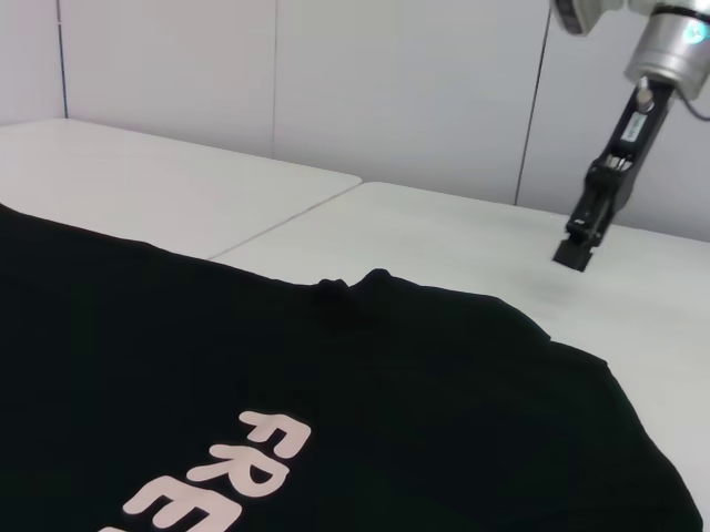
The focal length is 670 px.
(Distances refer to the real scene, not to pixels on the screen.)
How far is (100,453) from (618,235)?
62.5 cm

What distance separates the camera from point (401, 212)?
0.804 meters

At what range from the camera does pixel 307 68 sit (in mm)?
922

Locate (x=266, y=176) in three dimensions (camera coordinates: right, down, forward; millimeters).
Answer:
(-106, -123, 892)

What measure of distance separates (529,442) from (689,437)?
0.350 ft

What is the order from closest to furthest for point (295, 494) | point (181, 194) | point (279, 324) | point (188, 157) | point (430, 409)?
1. point (295, 494)
2. point (430, 409)
3. point (279, 324)
4. point (181, 194)
5. point (188, 157)

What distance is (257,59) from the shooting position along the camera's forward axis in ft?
3.096

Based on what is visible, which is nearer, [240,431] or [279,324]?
[240,431]

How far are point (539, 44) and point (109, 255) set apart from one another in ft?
1.797

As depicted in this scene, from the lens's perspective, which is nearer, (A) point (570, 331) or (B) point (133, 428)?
(B) point (133, 428)

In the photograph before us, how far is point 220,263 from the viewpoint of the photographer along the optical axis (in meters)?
0.622

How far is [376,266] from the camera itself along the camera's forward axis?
64.3 centimetres

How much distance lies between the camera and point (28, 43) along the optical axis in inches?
39.65

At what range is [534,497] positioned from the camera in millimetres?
357

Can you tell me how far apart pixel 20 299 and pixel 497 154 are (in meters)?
0.588

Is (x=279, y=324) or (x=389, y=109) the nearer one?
(x=279, y=324)

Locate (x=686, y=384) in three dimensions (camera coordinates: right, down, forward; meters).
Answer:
(0.239, 0.081, 0.482)

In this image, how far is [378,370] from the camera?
1.512 ft

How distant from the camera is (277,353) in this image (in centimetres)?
47.3

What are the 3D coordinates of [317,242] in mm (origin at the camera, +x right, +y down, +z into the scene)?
(-30, -29, 690)

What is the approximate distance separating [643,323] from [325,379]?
0.292 metres

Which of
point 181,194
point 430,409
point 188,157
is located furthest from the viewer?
point 188,157

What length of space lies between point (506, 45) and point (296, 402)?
0.580 meters
